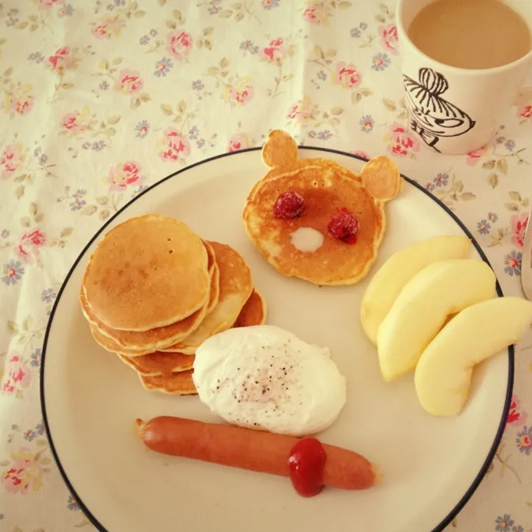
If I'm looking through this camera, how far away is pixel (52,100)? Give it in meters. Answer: Around 0.452m.
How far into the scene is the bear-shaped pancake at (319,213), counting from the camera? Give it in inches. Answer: 15.1in or so.
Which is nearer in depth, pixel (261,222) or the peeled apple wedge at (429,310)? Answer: the peeled apple wedge at (429,310)
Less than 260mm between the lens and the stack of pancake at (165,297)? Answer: no
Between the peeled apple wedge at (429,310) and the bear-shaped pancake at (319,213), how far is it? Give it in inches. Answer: approx 3.7in
